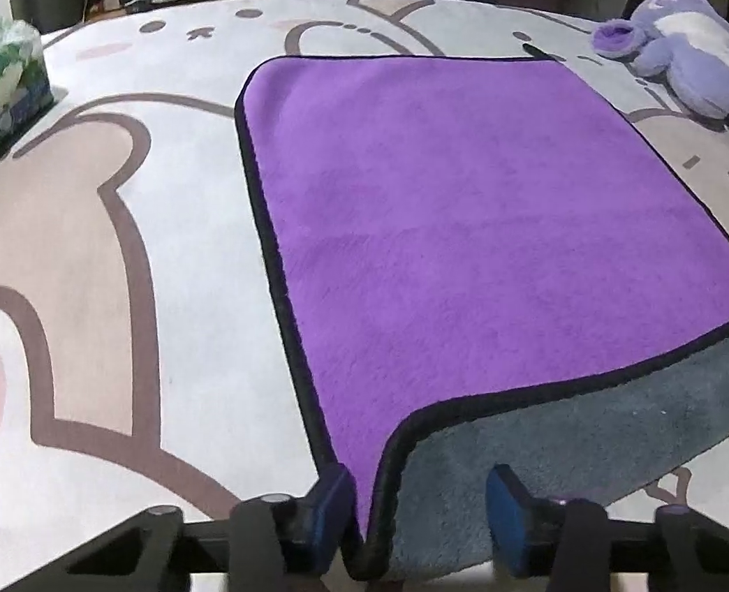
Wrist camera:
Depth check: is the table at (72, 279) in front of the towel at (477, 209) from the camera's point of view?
yes
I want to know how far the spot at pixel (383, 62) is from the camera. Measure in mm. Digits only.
356
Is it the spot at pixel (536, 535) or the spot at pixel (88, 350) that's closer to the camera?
spot at pixel (536, 535)
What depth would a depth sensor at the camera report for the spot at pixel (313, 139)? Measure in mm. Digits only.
282
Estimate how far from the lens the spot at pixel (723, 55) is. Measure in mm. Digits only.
394
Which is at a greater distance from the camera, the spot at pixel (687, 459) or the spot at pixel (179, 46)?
spot at pixel (179, 46)
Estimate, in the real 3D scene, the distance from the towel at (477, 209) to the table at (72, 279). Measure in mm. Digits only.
200
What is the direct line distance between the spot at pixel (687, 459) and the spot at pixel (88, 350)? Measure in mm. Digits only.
253
